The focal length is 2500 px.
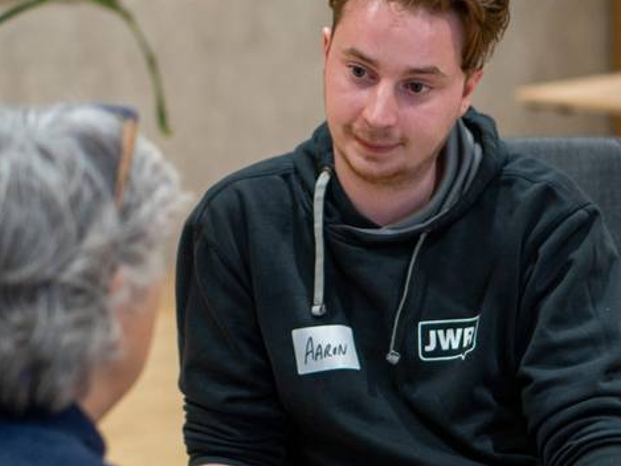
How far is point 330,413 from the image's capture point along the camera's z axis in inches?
116

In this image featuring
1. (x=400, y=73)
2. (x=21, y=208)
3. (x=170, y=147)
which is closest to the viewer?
(x=21, y=208)

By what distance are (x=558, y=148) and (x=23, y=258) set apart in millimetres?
1596

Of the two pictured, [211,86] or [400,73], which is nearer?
[400,73]

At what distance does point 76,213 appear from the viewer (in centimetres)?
189

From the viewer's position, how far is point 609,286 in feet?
9.90

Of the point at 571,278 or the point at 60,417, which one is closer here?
the point at 60,417

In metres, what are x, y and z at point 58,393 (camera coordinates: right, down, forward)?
(-0.19, 0.12, 1.93)

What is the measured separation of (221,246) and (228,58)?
5949 millimetres

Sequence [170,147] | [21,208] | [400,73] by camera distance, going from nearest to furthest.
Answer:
[21,208]
[400,73]
[170,147]

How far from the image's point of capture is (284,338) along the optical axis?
9.80 ft

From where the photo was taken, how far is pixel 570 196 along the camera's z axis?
3030 mm

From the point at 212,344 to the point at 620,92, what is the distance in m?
4.69

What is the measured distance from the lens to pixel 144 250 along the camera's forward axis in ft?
6.49

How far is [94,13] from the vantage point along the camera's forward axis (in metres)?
8.52

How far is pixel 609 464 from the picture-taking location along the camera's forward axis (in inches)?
111

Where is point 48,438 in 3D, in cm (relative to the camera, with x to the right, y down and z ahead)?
(-20, 16, 192)

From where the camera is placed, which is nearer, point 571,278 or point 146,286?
point 146,286

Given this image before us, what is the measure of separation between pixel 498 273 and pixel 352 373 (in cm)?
21

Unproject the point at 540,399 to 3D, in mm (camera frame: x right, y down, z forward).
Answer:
(267, 193, 2904)

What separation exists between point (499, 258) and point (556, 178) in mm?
146

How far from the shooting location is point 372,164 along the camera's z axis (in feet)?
9.77

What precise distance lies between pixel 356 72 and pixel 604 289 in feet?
1.31
